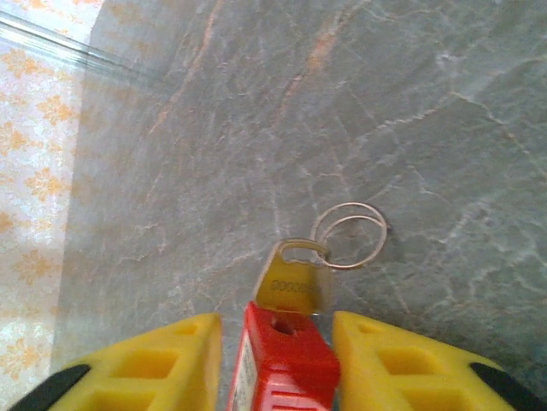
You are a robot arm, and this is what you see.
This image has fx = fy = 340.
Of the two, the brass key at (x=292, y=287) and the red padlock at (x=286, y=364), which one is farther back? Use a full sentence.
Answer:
Between the red padlock at (x=286, y=364) and the brass key at (x=292, y=287), the one that lies farther from the camera is the brass key.
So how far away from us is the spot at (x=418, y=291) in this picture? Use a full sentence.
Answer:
The distance between the lens and the spot at (x=418, y=291) is 0.088 m.
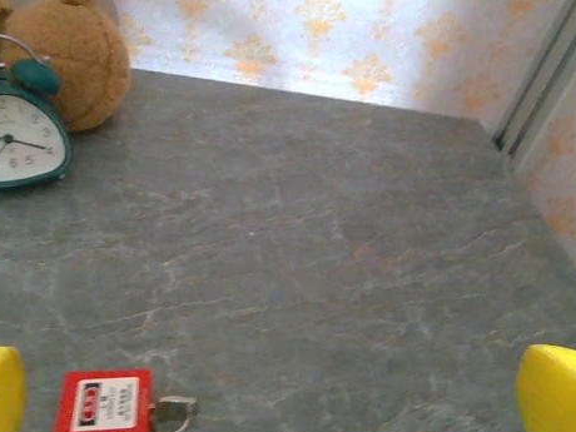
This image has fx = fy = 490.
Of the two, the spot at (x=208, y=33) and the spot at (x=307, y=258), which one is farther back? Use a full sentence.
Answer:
Between the spot at (x=307, y=258) and the spot at (x=208, y=33), the one that lies farther from the camera is the spot at (x=208, y=33).
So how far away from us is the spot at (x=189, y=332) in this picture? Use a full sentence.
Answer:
The distance between the lens and the spot at (x=189, y=332) is 0.319 m.
